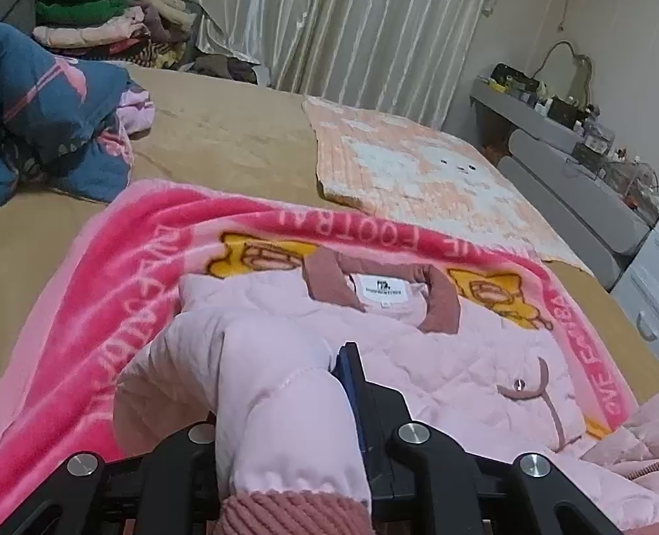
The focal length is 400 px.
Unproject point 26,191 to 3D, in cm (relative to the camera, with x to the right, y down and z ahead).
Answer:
(-56.1, -14.2, 57.4)

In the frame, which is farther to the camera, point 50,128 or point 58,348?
point 50,128

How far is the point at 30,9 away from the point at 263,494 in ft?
7.000

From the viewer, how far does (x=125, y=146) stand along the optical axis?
735 millimetres

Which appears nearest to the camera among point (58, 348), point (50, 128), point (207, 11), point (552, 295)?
point (58, 348)

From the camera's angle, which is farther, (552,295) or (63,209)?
(552,295)

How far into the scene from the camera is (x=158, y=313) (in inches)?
17.65

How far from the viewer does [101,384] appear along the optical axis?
34.5cm

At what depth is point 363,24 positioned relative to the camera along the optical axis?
2273 mm

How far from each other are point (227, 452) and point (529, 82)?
10.399 feet

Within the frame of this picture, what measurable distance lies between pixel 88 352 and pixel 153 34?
1.966m

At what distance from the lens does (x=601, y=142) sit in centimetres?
182.6

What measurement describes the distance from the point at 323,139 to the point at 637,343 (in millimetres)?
1027

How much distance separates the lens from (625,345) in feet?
2.262

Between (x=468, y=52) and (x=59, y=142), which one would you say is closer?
(x=59, y=142)

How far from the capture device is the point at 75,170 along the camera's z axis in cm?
60.4

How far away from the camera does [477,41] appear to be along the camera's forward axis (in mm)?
2439

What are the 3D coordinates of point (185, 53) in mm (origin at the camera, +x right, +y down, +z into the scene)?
(-857, -1299, 2039)

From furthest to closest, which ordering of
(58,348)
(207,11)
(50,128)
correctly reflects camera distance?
(207,11) > (50,128) > (58,348)

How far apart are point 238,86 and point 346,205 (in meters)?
0.919

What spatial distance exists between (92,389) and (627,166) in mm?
2320

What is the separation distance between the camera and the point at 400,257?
69.0cm

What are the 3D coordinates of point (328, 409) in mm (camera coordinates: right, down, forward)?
(0, 29, 79)
